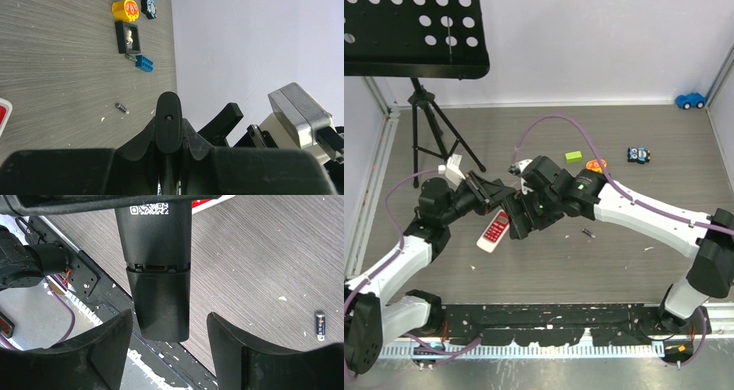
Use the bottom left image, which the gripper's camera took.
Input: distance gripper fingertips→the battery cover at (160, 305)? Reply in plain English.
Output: Straight-line range from the fingertips to the battery cover at (160, 305): 37mm.
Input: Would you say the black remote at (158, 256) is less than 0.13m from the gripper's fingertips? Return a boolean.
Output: True
